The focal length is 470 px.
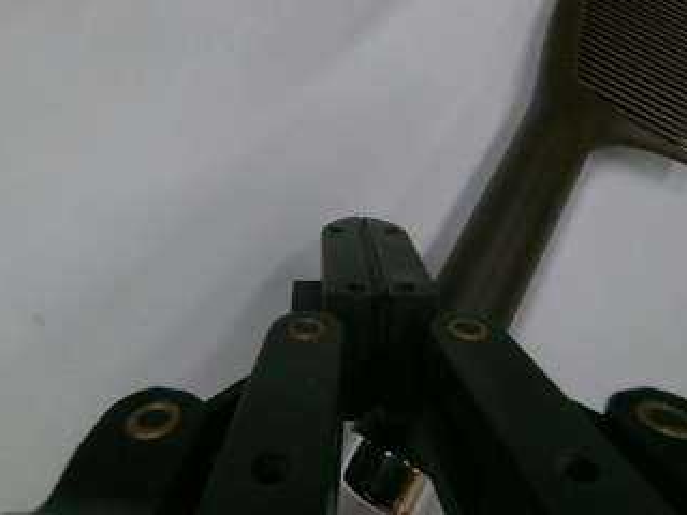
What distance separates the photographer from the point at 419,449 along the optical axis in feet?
0.268

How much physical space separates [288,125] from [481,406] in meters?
0.097

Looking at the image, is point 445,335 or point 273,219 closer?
point 445,335

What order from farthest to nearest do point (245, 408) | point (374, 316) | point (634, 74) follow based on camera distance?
1. point (634, 74)
2. point (374, 316)
3. point (245, 408)

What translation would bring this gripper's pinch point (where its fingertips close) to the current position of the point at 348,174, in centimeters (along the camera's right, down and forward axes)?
(-0.5, -2.4, 1.4)

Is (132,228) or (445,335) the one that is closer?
(445,335)

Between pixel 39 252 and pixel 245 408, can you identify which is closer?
pixel 245 408

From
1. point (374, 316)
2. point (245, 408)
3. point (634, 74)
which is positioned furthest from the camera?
point (634, 74)

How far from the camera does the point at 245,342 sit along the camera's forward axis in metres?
0.109

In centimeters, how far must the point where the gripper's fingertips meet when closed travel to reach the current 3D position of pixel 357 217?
1.6

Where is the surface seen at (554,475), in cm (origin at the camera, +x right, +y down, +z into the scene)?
(2.1, 2.2, 4.8)

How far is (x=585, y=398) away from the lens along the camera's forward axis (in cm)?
10.8

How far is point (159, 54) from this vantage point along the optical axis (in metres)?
0.138

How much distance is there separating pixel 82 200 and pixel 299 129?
2.40 inches

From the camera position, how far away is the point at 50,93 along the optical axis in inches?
5.20

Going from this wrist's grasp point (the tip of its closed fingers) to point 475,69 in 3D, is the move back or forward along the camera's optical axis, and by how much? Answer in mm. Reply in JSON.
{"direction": "forward", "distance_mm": 28}

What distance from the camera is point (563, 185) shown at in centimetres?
11.9

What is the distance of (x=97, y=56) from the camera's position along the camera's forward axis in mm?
137

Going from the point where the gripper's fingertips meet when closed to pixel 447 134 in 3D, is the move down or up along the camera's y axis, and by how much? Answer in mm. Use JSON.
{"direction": "up", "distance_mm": 37}

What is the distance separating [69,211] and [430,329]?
0.099m

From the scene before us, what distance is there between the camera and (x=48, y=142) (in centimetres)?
12.6

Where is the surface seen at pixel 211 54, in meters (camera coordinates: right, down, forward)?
(-0.040, -0.061, 0.139)

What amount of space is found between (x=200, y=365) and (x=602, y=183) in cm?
11.4

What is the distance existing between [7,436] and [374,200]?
0.334 ft

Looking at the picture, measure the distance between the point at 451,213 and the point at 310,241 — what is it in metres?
0.038

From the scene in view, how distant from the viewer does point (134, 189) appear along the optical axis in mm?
122

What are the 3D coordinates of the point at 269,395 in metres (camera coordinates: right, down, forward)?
(-0.009, 0.018, 0.059)
